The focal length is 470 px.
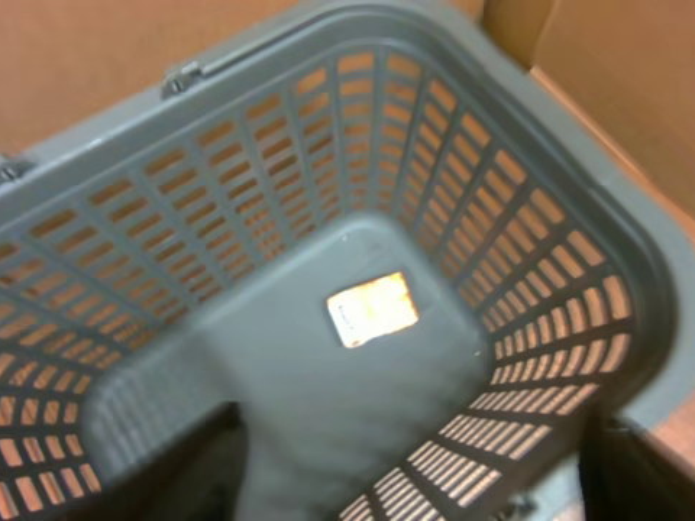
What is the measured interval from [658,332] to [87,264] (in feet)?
1.15

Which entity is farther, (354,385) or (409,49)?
(354,385)

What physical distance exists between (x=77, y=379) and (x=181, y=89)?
283 millimetres

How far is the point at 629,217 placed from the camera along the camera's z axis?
0.23 meters

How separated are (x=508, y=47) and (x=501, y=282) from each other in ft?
1.56

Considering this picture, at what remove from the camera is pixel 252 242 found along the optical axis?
437mm

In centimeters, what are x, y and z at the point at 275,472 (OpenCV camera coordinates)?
(-6.4, 19.1, 43.0)

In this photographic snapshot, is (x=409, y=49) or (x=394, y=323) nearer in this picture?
(x=409, y=49)

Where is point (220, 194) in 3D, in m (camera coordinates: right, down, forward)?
(-0.093, -0.049, 0.358)

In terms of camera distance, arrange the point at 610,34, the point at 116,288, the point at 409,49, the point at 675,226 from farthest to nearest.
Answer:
the point at 610,34 > the point at 116,288 > the point at 409,49 > the point at 675,226

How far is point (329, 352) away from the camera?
0.47 meters

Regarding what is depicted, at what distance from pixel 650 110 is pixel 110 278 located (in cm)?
60.6

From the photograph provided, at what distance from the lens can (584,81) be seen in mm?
607

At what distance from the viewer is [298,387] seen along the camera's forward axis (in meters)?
0.46

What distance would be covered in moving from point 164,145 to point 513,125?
209mm

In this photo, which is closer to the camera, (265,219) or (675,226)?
(675,226)

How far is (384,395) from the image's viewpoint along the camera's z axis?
45.0 cm

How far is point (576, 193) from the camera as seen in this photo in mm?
255

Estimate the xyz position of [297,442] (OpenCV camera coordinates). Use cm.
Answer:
(-4.5, 16.8, 43.8)

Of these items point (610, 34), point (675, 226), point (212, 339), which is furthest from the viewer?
point (610, 34)

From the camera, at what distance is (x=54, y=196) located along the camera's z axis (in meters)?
0.27

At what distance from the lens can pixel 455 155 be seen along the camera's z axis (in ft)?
1.11

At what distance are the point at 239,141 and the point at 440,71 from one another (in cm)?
14.0
